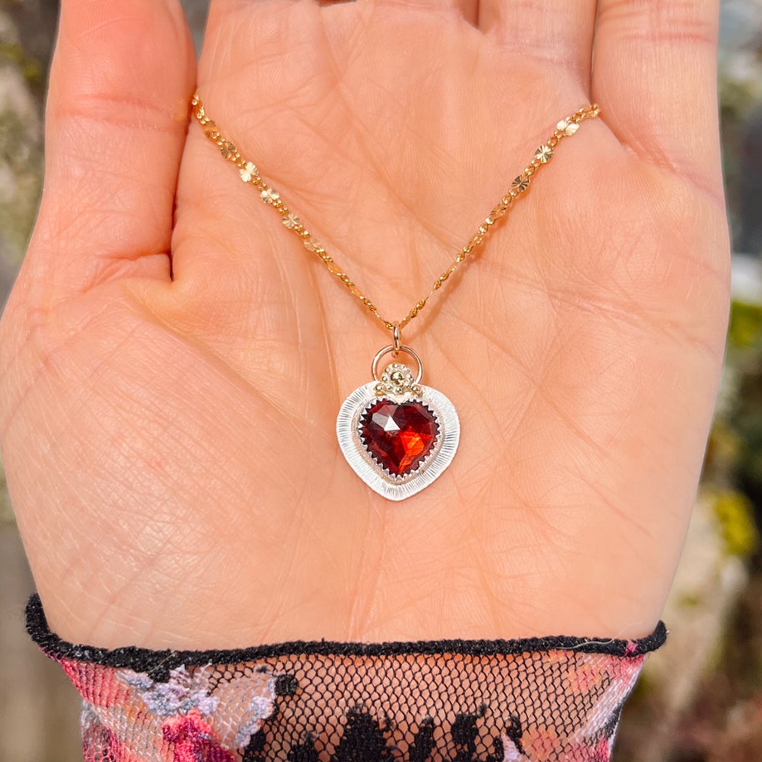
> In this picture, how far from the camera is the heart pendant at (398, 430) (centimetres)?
20.4
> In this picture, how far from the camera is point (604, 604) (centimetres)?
19.7
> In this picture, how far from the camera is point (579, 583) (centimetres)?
19.6
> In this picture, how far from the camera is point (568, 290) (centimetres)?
20.7
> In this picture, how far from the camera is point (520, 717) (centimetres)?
18.8
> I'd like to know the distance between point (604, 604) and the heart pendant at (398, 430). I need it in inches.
1.4
